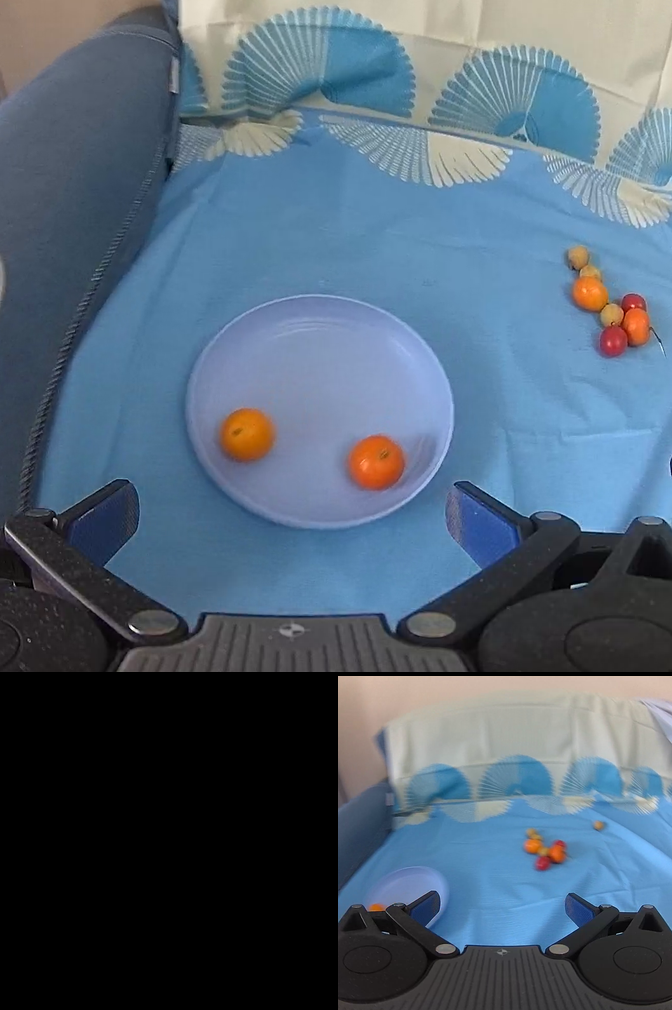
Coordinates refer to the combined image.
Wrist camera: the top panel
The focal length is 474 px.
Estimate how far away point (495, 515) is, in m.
0.106
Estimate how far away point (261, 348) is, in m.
0.376
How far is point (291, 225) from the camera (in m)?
0.471
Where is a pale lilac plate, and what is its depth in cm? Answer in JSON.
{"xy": [322, 341], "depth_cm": 38.2}
